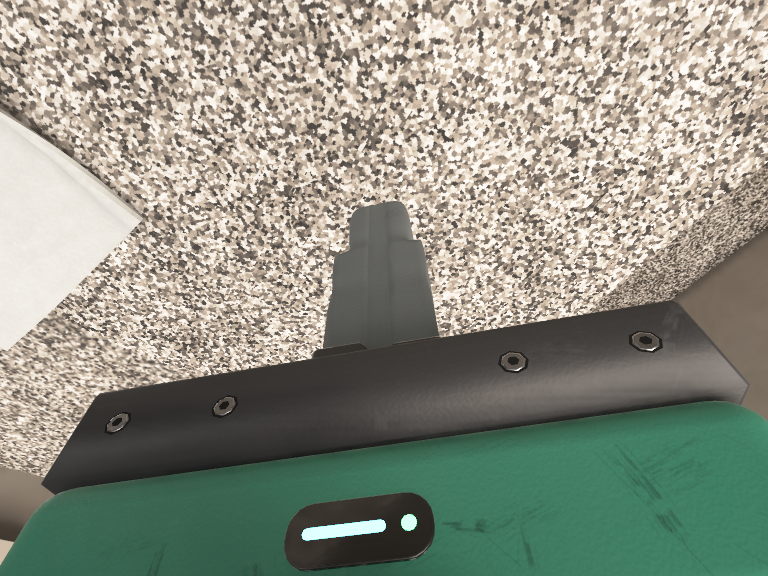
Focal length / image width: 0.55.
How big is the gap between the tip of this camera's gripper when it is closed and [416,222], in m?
0.312

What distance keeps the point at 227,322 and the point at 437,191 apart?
30.8 cm

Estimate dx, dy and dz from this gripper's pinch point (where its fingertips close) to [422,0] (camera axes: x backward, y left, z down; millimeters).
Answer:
(-185, -31, -207)

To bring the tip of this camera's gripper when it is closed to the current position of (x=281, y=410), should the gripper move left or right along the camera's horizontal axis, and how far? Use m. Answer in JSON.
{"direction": "left", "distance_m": 0.017}

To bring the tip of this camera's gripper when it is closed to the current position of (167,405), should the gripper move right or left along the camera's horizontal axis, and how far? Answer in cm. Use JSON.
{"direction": "left", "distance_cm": 3.9}

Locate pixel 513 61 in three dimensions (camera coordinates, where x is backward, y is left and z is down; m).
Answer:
(-0.376, -0.112, -0.195)

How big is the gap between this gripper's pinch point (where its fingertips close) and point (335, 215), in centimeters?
30.8

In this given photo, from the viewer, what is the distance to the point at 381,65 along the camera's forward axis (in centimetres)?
37.6

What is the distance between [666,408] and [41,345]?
705mm

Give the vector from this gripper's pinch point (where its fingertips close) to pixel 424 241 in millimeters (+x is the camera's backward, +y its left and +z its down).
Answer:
(-321, -45, -29)

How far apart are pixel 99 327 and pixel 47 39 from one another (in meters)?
0.330

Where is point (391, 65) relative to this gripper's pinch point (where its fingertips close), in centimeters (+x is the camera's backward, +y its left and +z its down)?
(-21.3, -0.7, -16.9)

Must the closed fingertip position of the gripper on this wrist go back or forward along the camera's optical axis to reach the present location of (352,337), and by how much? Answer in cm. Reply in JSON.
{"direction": "back", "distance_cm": 6.1}

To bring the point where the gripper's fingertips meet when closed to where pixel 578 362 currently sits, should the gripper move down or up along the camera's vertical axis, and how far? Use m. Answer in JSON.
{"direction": "down", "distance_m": 0.034}

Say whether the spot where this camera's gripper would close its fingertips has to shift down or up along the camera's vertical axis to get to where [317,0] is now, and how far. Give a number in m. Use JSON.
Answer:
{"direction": "up", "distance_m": 0.206}

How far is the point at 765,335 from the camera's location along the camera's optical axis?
117.4 centimetres

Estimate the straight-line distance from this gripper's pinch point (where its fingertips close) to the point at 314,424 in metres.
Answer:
0.104

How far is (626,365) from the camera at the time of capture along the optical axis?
0.066 m

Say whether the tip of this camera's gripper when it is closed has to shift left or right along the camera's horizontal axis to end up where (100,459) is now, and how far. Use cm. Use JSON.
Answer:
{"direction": "left", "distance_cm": 4.7}

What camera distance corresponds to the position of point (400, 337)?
0.325ft
